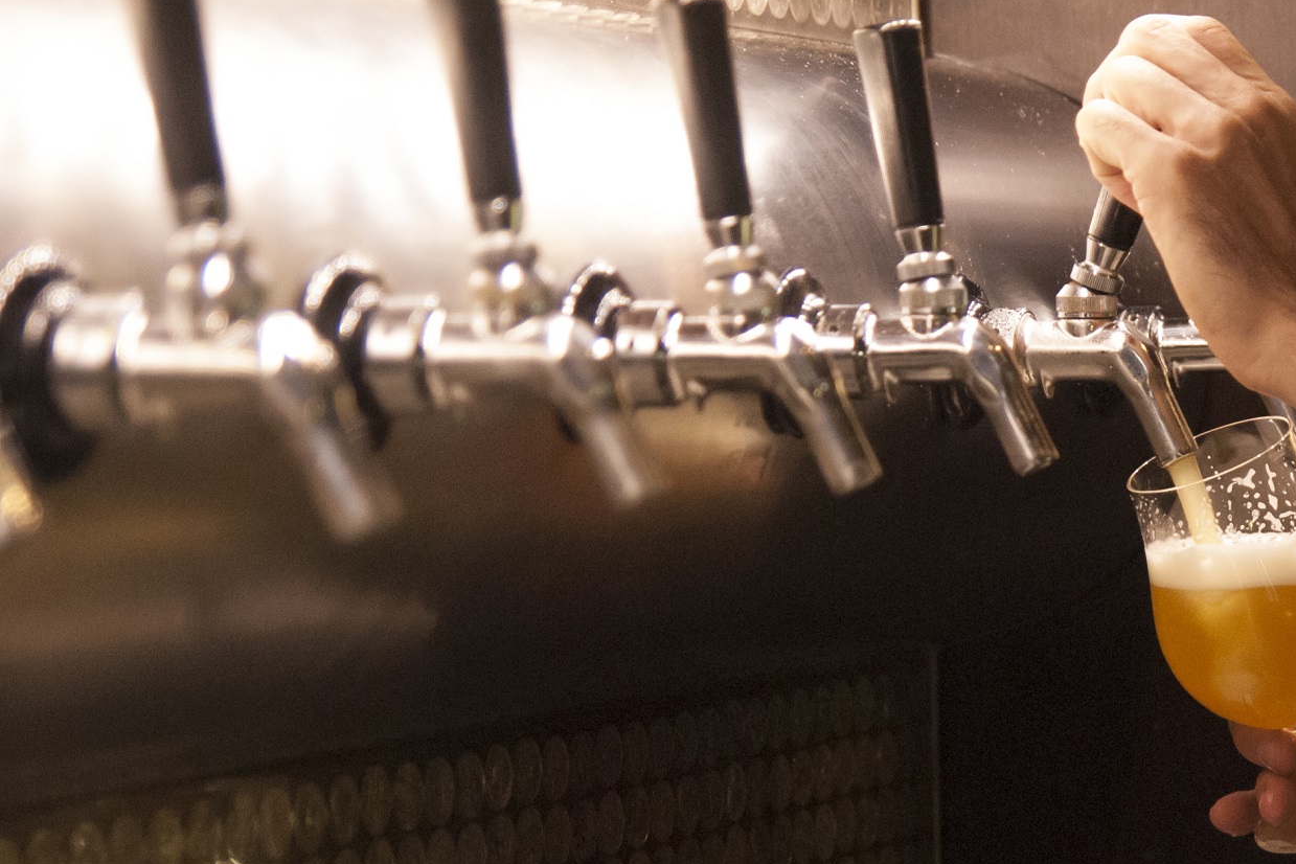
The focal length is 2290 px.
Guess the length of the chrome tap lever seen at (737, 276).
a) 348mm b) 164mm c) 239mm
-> b) 164mm
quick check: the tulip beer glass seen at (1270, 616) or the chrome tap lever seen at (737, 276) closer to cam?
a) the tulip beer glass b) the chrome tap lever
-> b) the chrome tap lever
